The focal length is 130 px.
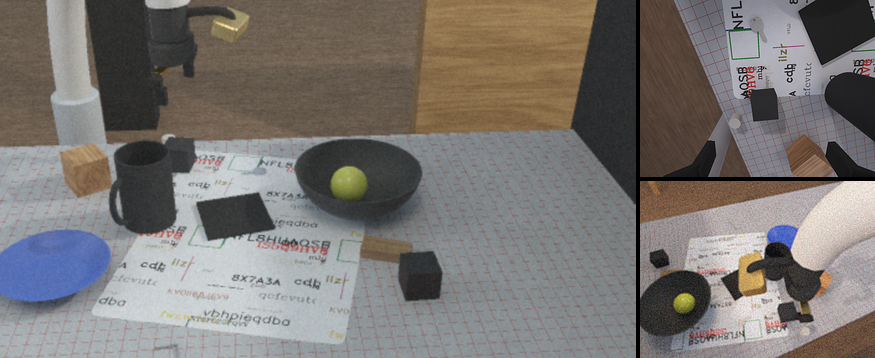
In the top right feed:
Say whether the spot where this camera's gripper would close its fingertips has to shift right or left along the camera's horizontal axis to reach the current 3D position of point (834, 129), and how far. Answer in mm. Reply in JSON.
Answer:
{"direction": "right", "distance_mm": 154}

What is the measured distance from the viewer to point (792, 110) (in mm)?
263

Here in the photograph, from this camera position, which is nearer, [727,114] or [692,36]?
[692,36]

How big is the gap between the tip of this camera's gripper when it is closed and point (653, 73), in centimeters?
105.0

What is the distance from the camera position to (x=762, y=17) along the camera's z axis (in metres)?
0.214

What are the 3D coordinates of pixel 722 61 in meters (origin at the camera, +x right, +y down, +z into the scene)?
(-0.065, -0.049, 0.235)

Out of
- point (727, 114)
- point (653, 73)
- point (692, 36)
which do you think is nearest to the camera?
point (692, 36)

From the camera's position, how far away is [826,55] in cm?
22.5

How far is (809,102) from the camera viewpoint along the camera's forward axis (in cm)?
25.7

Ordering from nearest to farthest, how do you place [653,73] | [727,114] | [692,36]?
[692,36] < [727,114] < [653,73]

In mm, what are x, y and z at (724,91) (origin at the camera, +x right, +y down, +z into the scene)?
(-65, 6, 252)

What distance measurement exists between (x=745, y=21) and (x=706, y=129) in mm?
961

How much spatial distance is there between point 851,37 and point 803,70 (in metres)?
0.092

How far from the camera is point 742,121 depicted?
271 millimetres

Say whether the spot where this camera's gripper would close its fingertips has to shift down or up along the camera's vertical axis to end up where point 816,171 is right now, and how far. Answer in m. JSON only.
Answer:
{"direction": "down", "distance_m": 0.096}

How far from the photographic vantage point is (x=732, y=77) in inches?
9.58

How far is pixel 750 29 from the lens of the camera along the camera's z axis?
0.219 metres

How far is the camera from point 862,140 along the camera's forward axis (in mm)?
282

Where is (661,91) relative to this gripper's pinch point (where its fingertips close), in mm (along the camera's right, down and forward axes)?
(-689, -33, 786)

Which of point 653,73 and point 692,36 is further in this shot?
point 653,73

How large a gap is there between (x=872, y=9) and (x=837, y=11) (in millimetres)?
60

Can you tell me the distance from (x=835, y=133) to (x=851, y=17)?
0.736 feet

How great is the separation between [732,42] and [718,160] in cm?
39.5

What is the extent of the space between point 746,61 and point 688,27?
0.372 ft

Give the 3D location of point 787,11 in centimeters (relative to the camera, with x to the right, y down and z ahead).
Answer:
(5.0, -12.6, 21.1)

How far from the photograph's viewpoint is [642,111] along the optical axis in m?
0.950
